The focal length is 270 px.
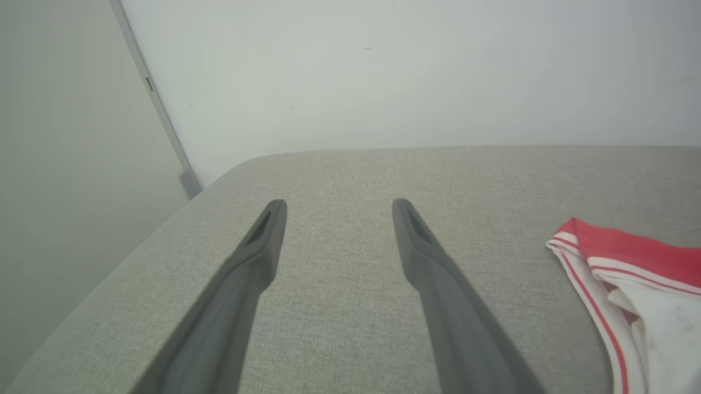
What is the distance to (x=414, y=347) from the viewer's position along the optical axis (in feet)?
0.633

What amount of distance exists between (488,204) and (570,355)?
166 millimetres

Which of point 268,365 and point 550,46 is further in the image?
point 550,46

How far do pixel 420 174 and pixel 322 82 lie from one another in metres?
0.400

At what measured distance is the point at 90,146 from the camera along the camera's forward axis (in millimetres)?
606

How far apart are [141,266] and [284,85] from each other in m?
0.521

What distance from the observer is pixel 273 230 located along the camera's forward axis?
8.6cm

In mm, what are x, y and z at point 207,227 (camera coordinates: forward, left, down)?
(355, 191, 54)

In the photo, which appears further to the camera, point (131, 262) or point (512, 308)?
point (131, 262)

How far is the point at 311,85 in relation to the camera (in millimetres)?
670

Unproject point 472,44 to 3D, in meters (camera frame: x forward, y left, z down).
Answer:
(0.554, -0.257, -0.302)

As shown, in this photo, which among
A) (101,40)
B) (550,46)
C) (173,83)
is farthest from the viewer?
(173,83)

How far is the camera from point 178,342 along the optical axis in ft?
0.182

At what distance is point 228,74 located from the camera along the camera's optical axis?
69.7 cm

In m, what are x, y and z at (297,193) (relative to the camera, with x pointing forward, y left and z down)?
(0.391, 0.077, 0.008)

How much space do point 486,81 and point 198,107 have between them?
770 mm

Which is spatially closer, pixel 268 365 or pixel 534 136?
pixel 268 365

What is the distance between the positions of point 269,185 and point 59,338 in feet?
0.957

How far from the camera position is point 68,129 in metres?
0.561

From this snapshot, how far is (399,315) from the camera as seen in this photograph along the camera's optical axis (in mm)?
213

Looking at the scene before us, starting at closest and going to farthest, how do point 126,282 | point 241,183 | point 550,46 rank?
point 126,282 → point 241,183 → point 550,46

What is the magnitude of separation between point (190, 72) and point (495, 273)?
2.756ft

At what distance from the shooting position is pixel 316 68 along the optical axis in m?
0.645
